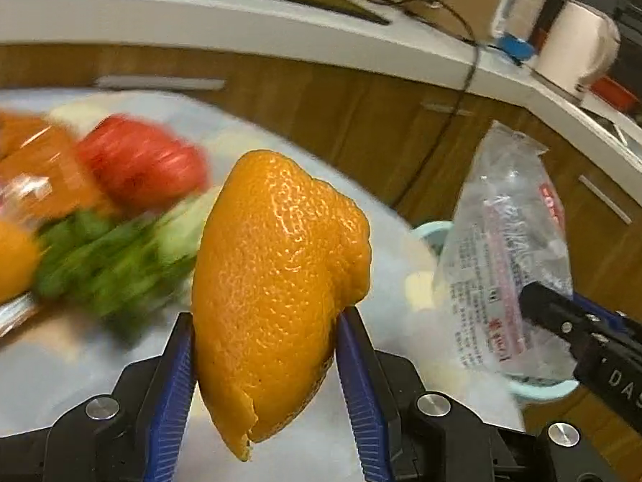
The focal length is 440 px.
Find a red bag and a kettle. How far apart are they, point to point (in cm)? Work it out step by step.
Red bag: at (141, 161), depth: about 26.2 cm
Kettle: at (575, 47), depth: about 81.1 cm
Gap in the image plane: about 87.9 cm
Depth gap = 81.1 - 26.2 = 54.9 cm
Total distance = sqrt(gap in the image plane^2 + depth gap^2) = sqrt(87.9^2 + 54.9^2) = 103.6 cm
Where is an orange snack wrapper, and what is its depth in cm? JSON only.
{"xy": [19, 168], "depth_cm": 22.3}
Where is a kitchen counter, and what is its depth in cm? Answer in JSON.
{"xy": [127, 10], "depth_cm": 37.7}
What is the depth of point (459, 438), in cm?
6.5
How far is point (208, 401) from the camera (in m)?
0.106
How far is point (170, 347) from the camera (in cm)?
9.9
